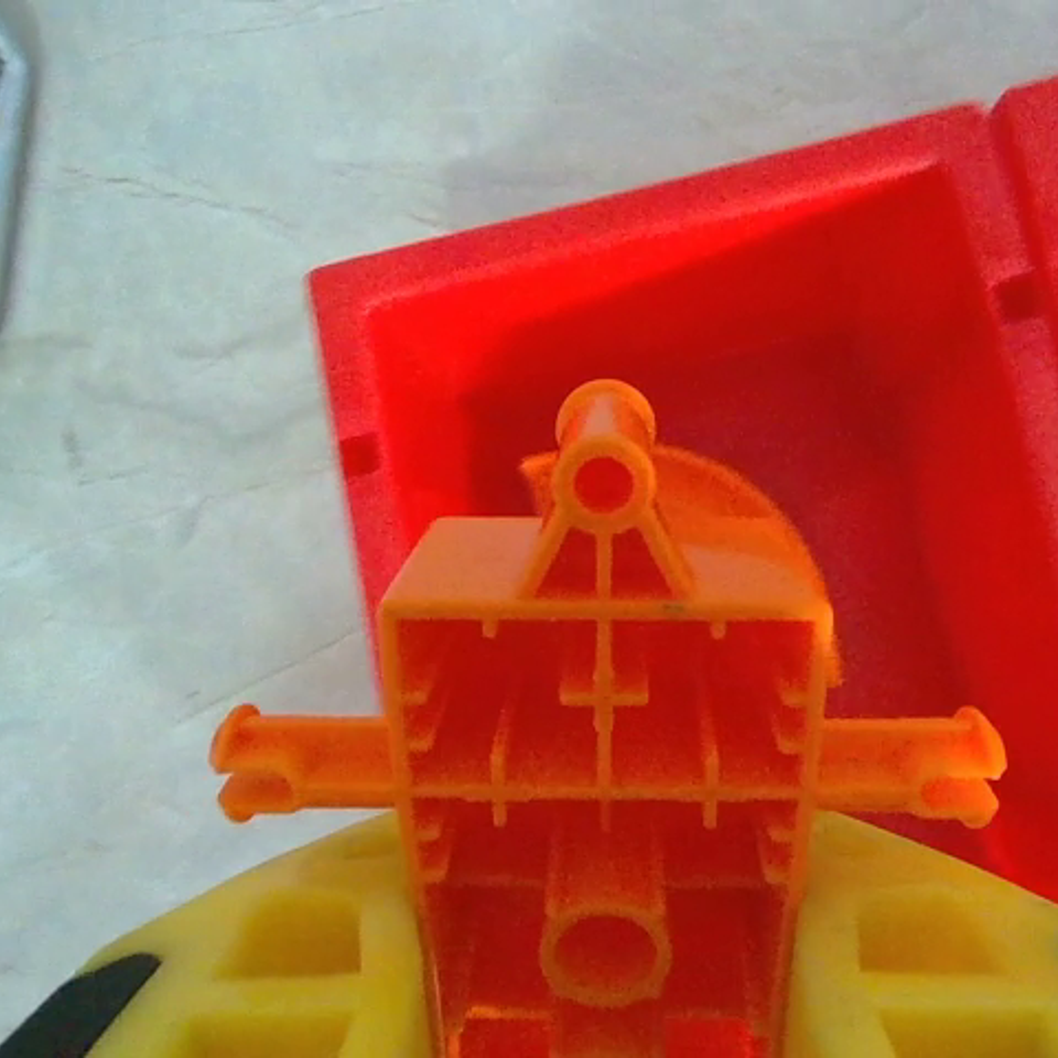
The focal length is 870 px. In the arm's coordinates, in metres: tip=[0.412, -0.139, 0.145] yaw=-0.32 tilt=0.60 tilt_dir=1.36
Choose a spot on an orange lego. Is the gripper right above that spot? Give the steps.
Orange lego: pixel (605, 754)
Spot straight below the gripper: (640, 745)
Gap right in the picture ≈ 0.002 m
Gap up in the picture ≈ 0.014 m
Picture right, in the arm's axes = (cos(yaw), sin(yaw)) = (cos(-0.32), sin(-0.32)) = (0.949, -0.315)
Picture up, in the arm's axes = (-sin(yaw), cos(yaw)) = (0.315, 0.949)
Move = gap right · picture right + gap up · picture up = 0.002 · (0.949, -0.315) + 0.014 · (0.315, 0.949) = (0.006, 0.013) m
New position = tip + move = (0.412, -0.139) + (0.006, 0.013) = (0.418, -0.126) m
Length of the move = √(0.006² + 0.013²) = 0.014 m
Lined up (within 0.02 m)? 0.014 < 0.02, so yes
